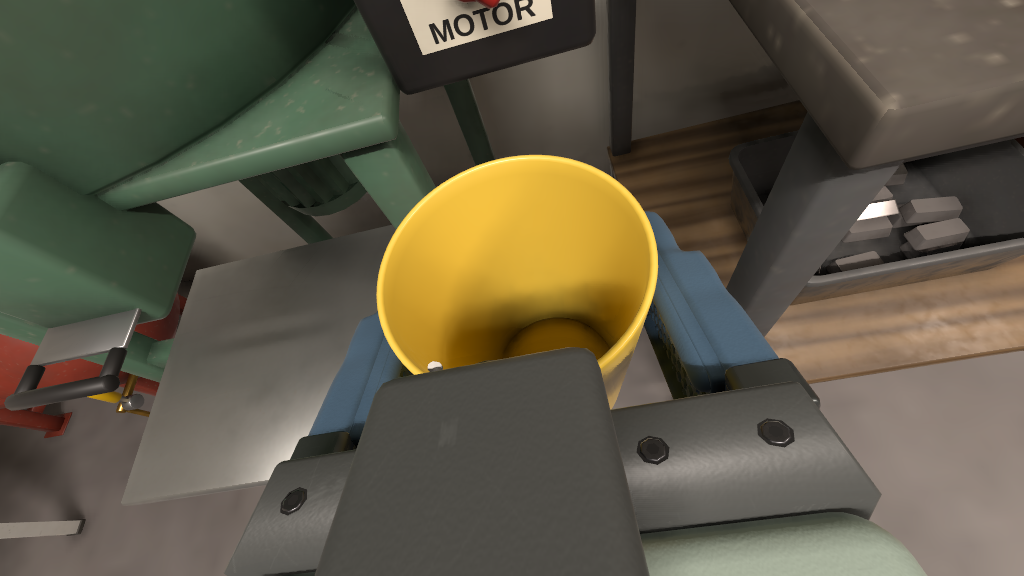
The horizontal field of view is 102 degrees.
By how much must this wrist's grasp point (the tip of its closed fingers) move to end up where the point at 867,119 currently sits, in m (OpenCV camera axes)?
(0.160, -0.072, 0.038)

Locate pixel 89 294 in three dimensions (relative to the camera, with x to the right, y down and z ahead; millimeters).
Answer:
(-287, 4, 286)

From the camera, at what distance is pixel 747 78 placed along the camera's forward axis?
1.022 meters

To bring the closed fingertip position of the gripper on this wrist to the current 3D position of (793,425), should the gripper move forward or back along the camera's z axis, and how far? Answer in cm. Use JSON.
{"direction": "back", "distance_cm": 9.6}

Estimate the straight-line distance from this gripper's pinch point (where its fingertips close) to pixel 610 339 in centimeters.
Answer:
5.4

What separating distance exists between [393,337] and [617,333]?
0.095m

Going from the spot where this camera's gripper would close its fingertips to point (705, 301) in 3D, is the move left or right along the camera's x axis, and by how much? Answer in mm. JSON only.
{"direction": "right", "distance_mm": 40}

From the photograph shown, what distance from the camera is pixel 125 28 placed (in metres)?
0.233

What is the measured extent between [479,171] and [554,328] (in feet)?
0.317

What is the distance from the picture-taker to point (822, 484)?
0.055m

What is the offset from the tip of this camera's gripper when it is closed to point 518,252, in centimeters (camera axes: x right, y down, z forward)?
(-0.4, -0.7, 0.4)

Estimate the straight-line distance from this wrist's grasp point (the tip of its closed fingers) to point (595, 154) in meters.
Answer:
1.110

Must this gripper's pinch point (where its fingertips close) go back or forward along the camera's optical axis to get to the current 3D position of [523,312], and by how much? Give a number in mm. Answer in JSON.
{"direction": "forward", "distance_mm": 37}

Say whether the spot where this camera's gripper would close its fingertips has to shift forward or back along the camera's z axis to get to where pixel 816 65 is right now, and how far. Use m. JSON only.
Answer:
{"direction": "forward", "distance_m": 0.065}

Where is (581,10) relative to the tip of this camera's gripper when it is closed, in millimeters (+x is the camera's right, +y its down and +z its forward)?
(36, -163, 99)

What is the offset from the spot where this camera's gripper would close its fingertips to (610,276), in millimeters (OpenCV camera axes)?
(29, 3, -10)

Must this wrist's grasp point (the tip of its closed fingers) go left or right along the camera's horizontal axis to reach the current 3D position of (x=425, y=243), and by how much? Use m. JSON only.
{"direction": "left", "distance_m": 0.033}

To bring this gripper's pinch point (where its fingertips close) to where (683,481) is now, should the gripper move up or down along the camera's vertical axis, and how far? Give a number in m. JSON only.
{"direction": "down", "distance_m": 0.034}

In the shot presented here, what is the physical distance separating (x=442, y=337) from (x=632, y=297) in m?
0.064

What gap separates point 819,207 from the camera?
0.933ft
